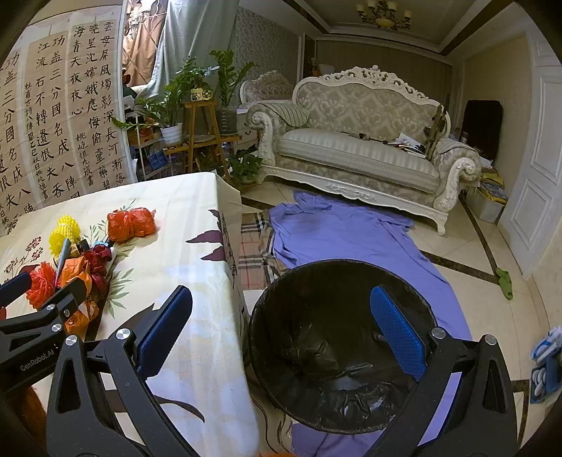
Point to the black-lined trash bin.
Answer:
(337, 344)

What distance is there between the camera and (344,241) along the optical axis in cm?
125.5

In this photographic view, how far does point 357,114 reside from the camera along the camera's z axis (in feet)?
5.810

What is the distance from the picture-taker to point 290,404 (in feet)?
0.570

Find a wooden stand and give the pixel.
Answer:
(200, 116)

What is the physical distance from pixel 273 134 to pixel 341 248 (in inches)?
40.52

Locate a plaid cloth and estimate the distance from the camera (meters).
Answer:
[256,246], 1.203 meters

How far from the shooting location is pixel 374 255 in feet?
3.821

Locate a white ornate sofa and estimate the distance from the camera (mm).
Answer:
[361, 147], 1392 mm

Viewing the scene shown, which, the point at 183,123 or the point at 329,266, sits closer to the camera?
the point at 329,266

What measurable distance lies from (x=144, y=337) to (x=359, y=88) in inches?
92.04

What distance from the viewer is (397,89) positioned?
160.4 cm

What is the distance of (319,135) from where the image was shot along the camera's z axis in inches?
60.06

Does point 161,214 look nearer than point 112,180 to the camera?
Yes

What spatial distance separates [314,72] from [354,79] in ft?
10.326

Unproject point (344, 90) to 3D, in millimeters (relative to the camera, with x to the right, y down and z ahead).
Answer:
(621, -1347, 1779)

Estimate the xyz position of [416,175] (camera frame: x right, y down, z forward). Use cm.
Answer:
(91.9, -34.8, 124.6)

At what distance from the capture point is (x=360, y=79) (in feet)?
5.677

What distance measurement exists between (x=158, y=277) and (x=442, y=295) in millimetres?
1260

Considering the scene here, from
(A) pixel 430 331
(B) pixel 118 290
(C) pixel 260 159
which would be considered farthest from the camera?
(C) pixel 260 159

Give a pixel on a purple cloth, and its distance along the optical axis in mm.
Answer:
(351, 239), 1278 mm

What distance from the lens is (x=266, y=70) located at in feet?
9.936
